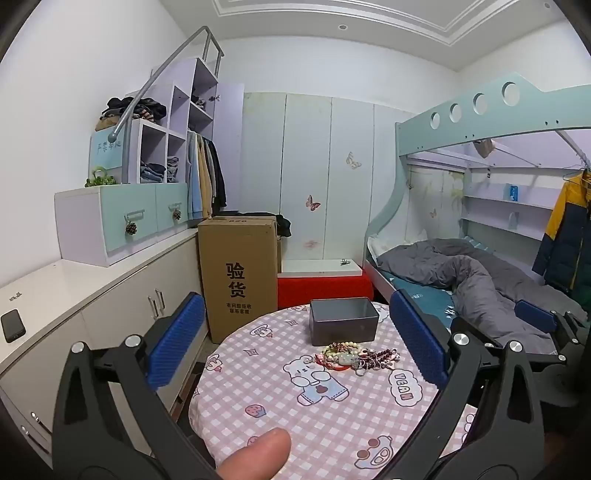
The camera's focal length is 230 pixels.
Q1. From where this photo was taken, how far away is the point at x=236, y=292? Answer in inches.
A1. Close to 50.5 in.

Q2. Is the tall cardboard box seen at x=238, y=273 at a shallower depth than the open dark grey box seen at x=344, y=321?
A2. Nope.

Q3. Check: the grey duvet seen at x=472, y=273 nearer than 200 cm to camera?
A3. Yep.

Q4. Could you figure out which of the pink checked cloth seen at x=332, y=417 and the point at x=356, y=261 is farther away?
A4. Looks like the point at x=356, y=261.

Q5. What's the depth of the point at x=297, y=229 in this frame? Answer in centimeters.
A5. Looks like 196.2 cm.

